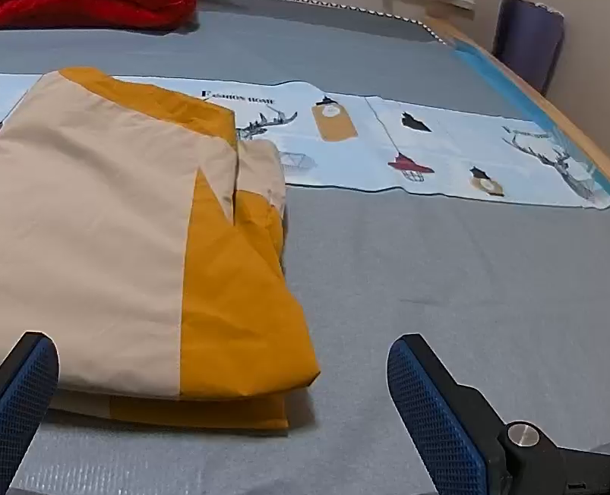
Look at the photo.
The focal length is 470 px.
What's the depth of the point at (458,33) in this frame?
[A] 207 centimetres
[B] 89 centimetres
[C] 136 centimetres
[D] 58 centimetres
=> C
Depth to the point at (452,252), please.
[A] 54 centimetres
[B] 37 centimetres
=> A
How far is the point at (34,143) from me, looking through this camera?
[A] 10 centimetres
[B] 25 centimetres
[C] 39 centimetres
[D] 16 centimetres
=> C
